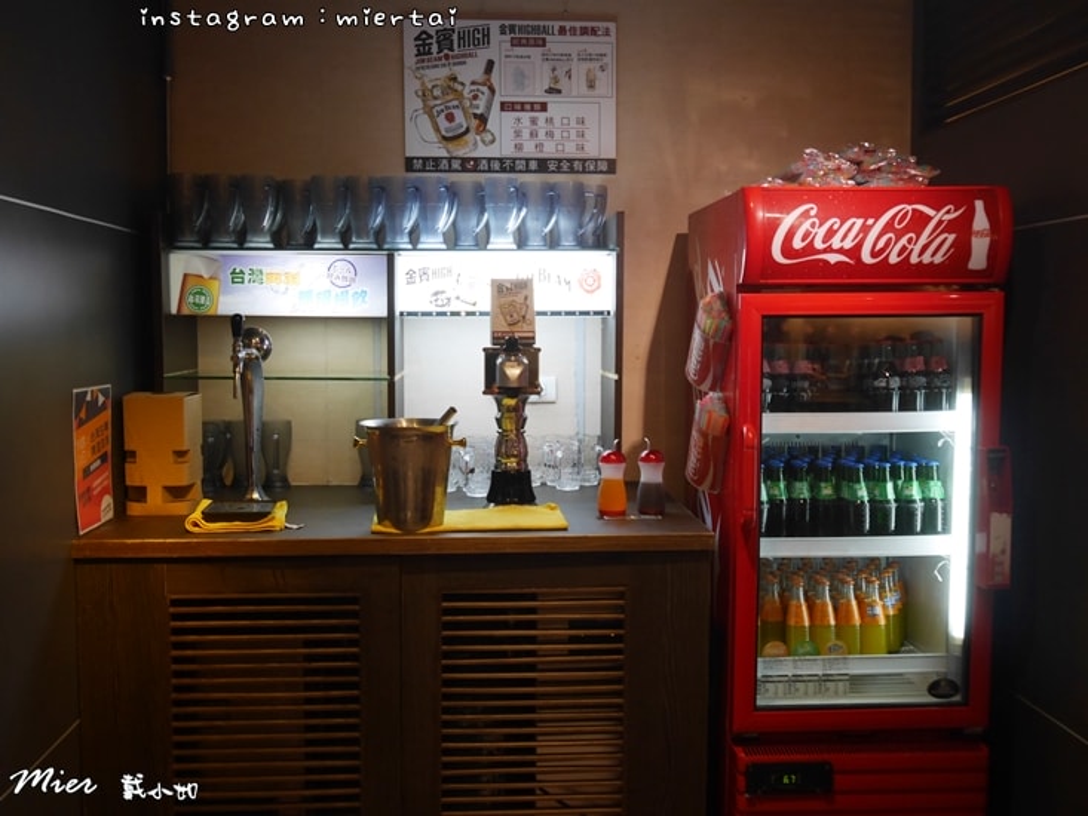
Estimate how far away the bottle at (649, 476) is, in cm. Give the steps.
Edge pixels: (647, 437), (647, 516)
Physical span: about 18.4 cm
Span in pixels = 516 - 437 = 79 px
Focal length: about 1070 px
Distance from the camera = focal length * physical span / span in pixels = 1070 * 18.4 / 79 = 249.2 cm
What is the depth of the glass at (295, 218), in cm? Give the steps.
Edge pixels: (298, 180), (298, 249)
Physical span: about 17.2 cm
Span in pixels = 249 - 180 = 69 px
Distance from the camera = focal length * physical span / span in pixels = 1070 * 17.2 / 69 = 266.7 cm
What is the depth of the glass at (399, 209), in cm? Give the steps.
Edge pixels: (405, 176), (394, 250)
Physical span: about 18.3 cm
Span in pixels = sqrt((405 - 394)^2 + (250 - 176)^2) = 75 px
Distance from the camera = focal length * physical span / span in pixels = 1070 * 18.3 / 75 = 261.1 cm
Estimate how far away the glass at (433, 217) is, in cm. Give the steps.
Edge pixels: (441, 176), (431, 249)
Physical span: about 18.2 cm
Span in pixels = sqrt((441 - 431)^2 + (249 - 176)^2) = 74 px
Distance from the camera = focal length * physical span / span in pixels = 1070 * 18.2 / 74 = 263.2 cm
